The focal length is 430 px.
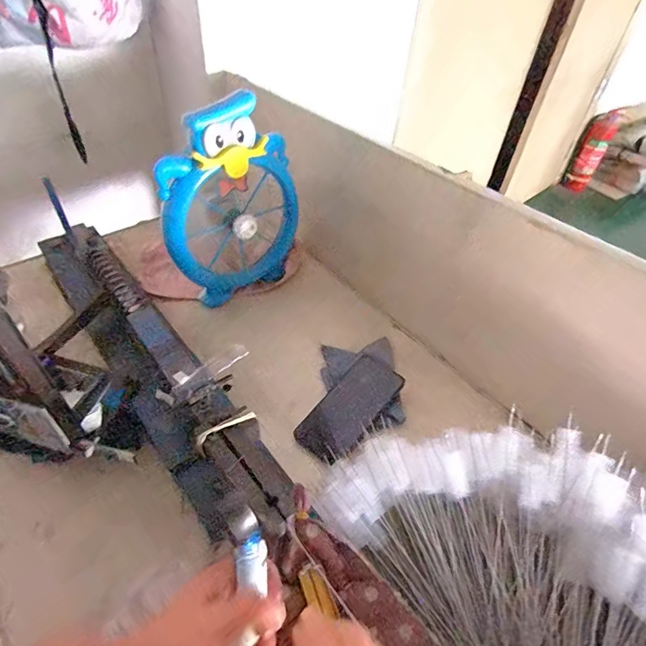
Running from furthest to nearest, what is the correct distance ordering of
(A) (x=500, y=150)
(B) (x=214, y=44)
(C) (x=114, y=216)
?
1. (A) (x=500, y=150)
2. (C) (x=114, y=216)
3. (B) (x=214, y=44)

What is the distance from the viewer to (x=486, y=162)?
2.245 meters

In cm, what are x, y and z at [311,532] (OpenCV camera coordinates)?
(-1.1, 20.2, 41.2)

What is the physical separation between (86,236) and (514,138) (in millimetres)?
2084

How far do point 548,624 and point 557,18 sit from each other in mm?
2151

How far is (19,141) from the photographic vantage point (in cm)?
109.7

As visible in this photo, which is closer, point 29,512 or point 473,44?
point 29,512

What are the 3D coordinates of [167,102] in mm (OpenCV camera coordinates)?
(-423, -601, 1162)

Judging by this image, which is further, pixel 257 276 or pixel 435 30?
pixel 435 30

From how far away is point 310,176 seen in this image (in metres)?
0.836

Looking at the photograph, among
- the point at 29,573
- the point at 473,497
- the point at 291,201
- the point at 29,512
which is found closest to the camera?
the point at 473,497

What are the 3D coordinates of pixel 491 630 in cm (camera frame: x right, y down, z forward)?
(15.2, 27.8, 38.6)

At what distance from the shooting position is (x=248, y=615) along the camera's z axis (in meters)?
0.314

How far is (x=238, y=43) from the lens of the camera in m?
0.907

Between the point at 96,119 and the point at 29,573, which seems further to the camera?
the point at 96,119

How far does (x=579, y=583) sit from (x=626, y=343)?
237 mm

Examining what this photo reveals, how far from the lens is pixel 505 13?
1656mm

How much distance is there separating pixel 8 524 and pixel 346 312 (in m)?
0.528

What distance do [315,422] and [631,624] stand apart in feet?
1.210

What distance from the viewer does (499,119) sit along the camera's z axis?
2.055 metres

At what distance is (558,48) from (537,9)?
194 mm

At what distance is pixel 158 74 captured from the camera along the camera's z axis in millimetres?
1075

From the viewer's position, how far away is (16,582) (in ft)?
1.430
